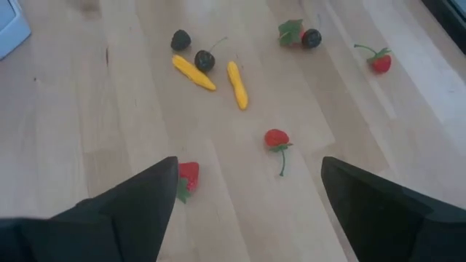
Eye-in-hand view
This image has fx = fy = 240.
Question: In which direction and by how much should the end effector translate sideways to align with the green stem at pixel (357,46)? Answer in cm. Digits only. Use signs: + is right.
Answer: 16.6

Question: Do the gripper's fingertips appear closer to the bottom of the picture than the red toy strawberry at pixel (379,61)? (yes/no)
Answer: yes

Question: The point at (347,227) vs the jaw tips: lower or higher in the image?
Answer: lower

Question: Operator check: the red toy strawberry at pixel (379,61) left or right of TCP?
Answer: right

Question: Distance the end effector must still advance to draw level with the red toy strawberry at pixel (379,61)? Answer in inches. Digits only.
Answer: 8.9

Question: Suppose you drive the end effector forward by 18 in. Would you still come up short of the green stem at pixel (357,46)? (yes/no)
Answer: no

